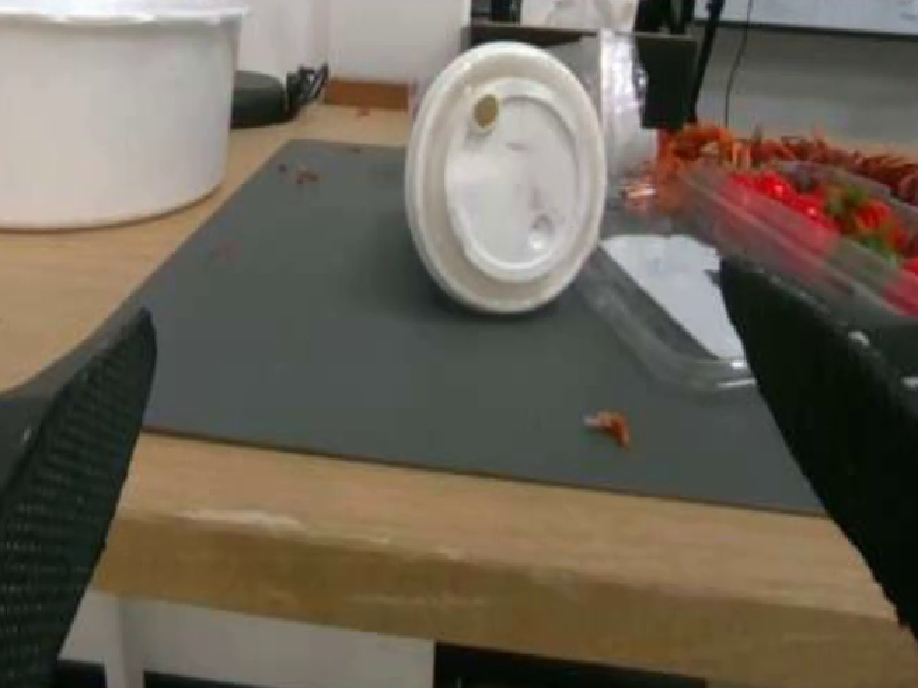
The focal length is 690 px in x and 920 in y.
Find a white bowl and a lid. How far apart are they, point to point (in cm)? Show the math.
White bowl: at (52, 108), depth ≈ 35.0 cm
Lid: at (505, 160), depth ≈ 28.9 cm
Difference in the image plane ≈ 22.2 cm
Depth difference = 35.0 - 28.9 = 6.1 cm
Total distance = sqrt(difference in the image plane^2 + depth difference^2) = sqrt(22.2^2 + 6.1^2) = 23.0 cm
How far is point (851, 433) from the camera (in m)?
0.088
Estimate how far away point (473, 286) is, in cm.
29.5
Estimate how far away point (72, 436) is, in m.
0.091
